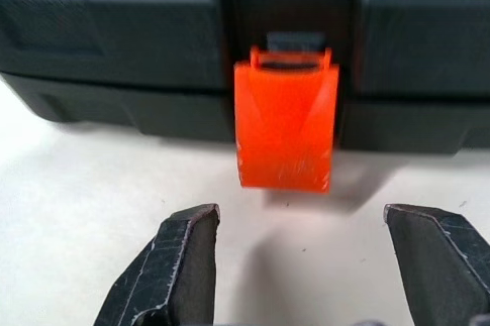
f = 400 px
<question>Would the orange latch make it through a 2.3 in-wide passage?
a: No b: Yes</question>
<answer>b</answer>
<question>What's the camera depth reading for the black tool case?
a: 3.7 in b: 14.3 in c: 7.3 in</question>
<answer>a</answer>
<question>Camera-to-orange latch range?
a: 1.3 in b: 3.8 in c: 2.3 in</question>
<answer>b</answer>
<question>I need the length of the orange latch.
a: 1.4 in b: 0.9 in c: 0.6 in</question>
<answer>a</answer>
